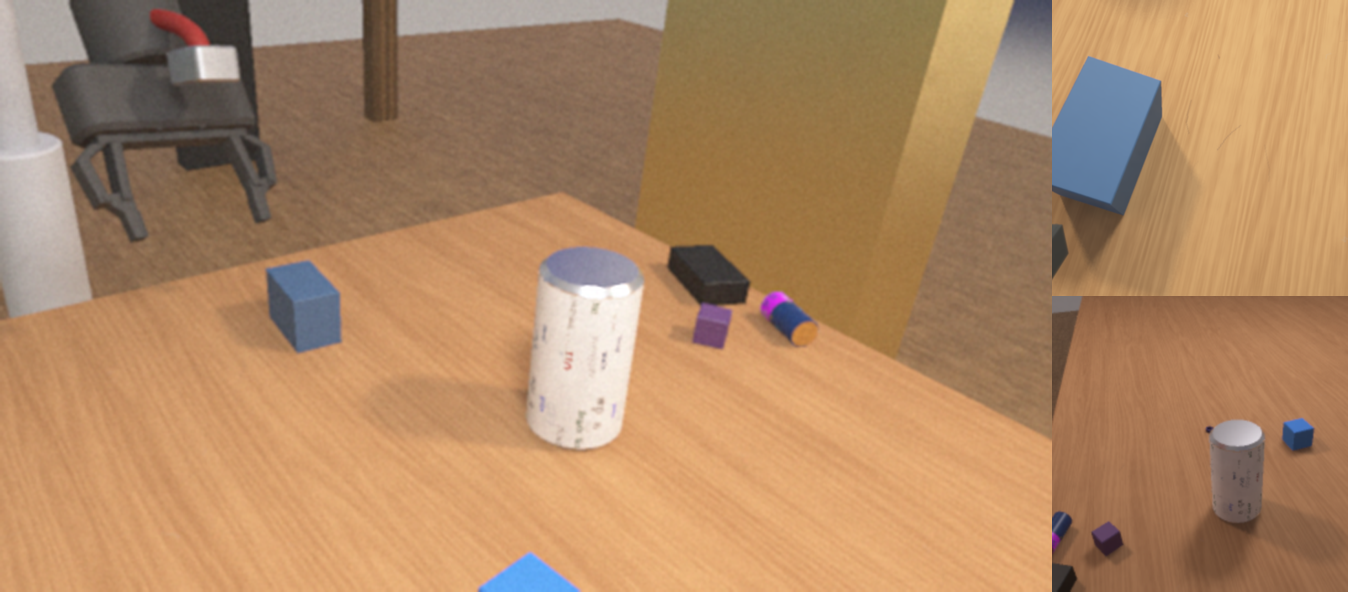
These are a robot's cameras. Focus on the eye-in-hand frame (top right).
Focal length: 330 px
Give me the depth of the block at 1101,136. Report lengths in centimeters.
~14.6 cm
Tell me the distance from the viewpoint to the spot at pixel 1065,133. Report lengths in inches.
~5.7 in
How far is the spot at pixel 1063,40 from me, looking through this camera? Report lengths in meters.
~0.208 m
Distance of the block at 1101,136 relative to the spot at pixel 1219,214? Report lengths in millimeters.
~79 mm
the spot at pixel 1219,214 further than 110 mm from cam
yes
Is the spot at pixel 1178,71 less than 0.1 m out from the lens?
no
